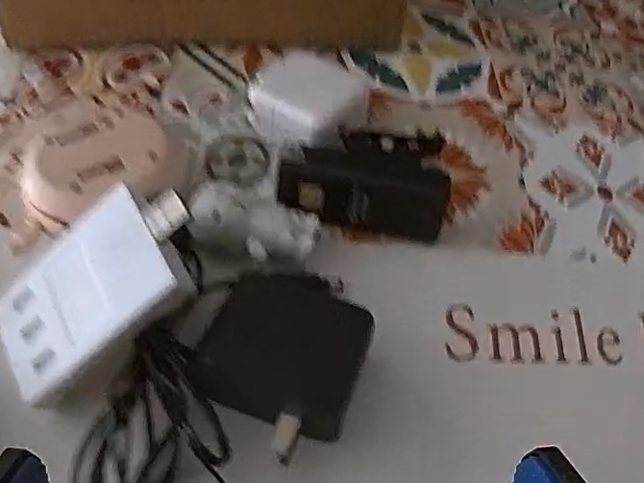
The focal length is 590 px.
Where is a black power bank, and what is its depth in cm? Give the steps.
Position in the image: (367, 190)
Endpoints: (278, 172), (448, 206)
Apparent size = sqrt((448 - 278)^2 + (206 - 172)^2) = 173 px
True size: about 6.9 cm
Distance from the camera = focal length * true size / apparent size = 590 * 6.9 / 173 = 23.5 cm
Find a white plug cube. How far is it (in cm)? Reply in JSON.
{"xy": [307, 99], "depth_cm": 24.8}
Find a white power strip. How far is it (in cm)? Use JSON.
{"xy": [88, 292], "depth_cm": 19.5}
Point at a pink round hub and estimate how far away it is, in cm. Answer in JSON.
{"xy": [93, 176], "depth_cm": 21.9}
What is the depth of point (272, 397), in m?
0.19
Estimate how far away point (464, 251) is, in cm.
24.3
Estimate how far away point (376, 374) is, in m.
0.21
